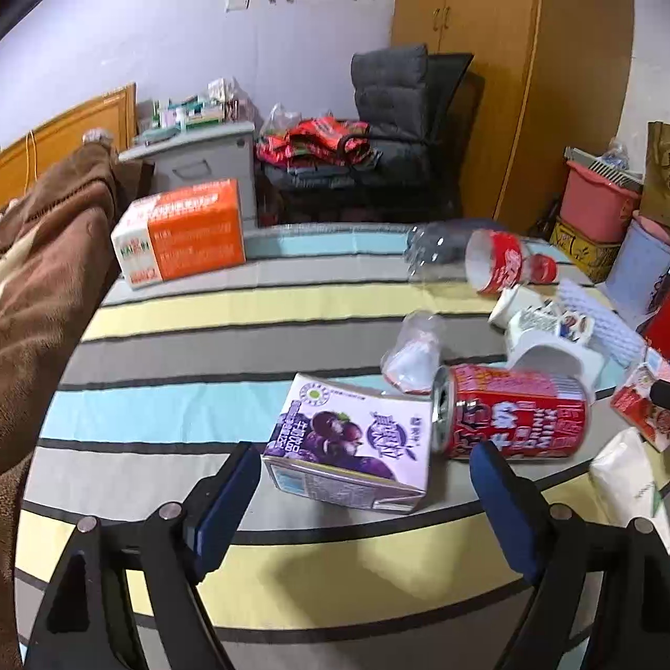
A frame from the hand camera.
Is the purple grape juice carton's width under 160 mm? Return a boolean.
true

Which one is closer up, the orange box or the purple grape juice carton? Answer in a sentence.
Comparing the orange box with the purple grape juice carton, the nearer to the camera is the purple grape juice carton.

